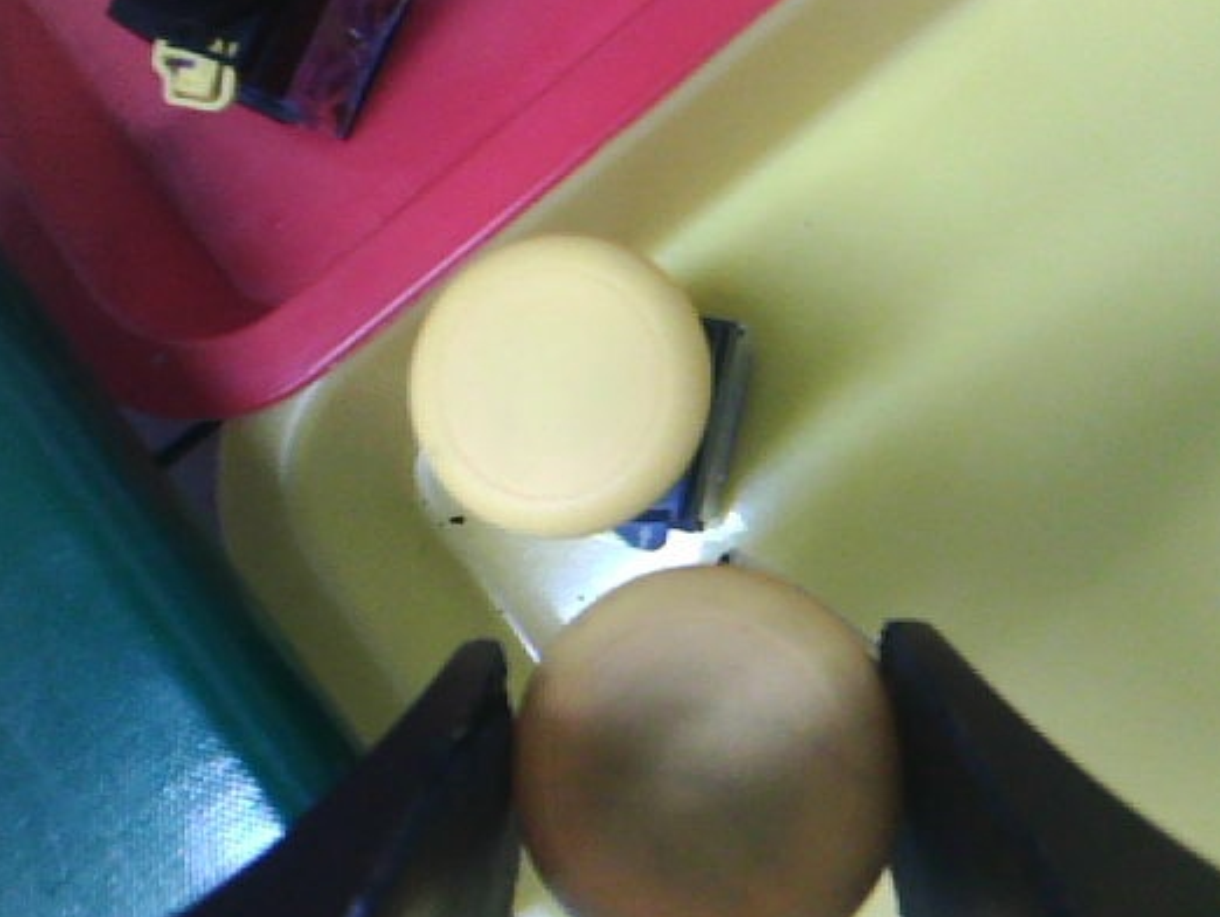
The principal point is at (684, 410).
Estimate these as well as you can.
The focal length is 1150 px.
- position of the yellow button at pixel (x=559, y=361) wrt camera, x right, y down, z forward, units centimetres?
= [-1.6, -0.6, 14.2]
